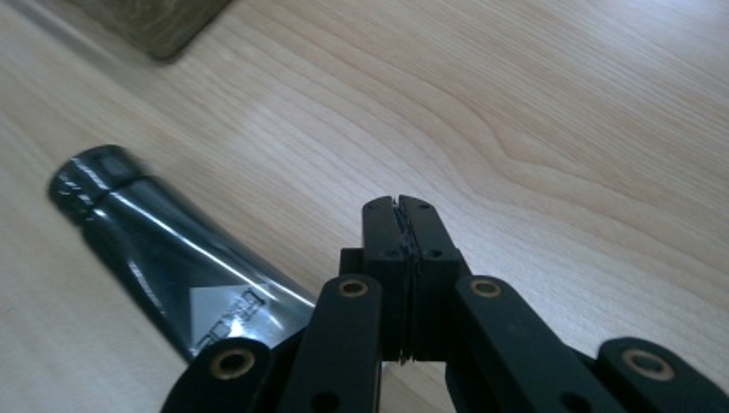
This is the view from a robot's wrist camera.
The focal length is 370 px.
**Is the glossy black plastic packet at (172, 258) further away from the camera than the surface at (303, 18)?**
No

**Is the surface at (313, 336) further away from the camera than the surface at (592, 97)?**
No

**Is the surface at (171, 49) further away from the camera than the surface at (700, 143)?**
Yes

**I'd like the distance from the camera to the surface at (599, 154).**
Roughly 0.176 m

